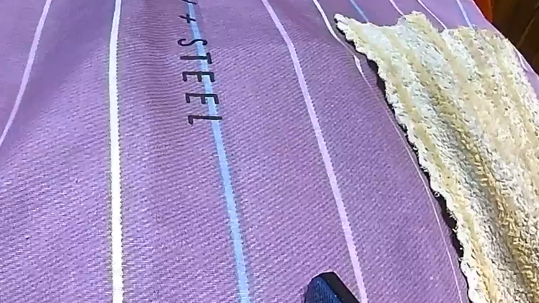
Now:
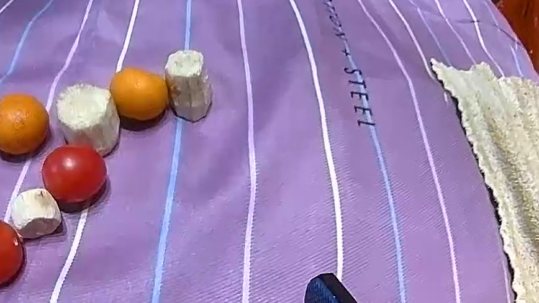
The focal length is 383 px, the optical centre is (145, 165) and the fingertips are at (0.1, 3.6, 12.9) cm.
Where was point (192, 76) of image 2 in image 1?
out of view
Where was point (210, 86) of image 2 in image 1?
out of view
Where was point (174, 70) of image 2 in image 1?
out of view
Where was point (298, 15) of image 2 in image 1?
out of view
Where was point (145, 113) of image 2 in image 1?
out of view
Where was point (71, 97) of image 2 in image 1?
out of view
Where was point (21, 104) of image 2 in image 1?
out of view
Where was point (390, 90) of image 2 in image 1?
[259, 63]
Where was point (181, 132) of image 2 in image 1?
out of view
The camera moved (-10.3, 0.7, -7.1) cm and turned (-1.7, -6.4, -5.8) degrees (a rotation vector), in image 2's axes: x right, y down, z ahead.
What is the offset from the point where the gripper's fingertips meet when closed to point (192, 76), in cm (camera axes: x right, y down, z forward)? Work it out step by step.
In image 1: out of view, so can't triangulate
Depth: about 20.9 cm
Right of the camera = (x - centre x) * depth / focal length = (192 - 145) * 20.9 / 383 = 2.6 cm
Down from the camera = (y - centre y) * depth / focal length = (76 - 165) * 20.9 / 383 = -4.9 cm
Offset = (right, down, depth) - fingertips = (2.6, -4.9, 20.9) - (0.1, 3.6, 12.9) = (2.5, -8.5, 8.0) cm
Would the fingertips close on that exact spot? no
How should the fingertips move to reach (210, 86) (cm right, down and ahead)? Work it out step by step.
In image 1: out of view, so can't triangulate
Depth: about 22.4 cm
Right of the camera = (x - centre x) * depth / focal length = (210 - 145) * 22.4 / 383 = 3.8 cm
Down from the camera = (y - centre y) * depth / focal length = (86 - 165) * 22.4 / 383 = -4.6 cm
Offset = (right, down, depth) - fingertips = (3.8, -4.6, 22.4) - (0.1, 3.6, 12.9) = (3.7, -8.2, 9.5) cm
Would the fingertips close on that exact spot? no
